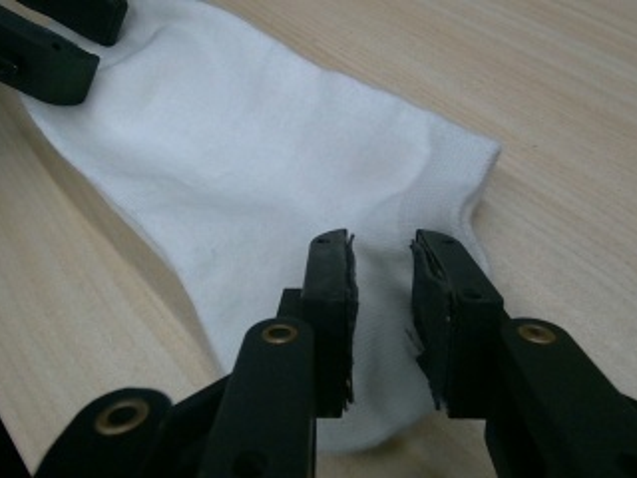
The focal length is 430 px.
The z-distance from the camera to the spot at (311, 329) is 0.068 metres.
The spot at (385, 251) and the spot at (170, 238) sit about 0.053 metres from each other.
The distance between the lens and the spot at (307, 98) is 0.132 metres.
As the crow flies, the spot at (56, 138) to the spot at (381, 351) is 0.131 metres.
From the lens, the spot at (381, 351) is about 0.092 metres away.
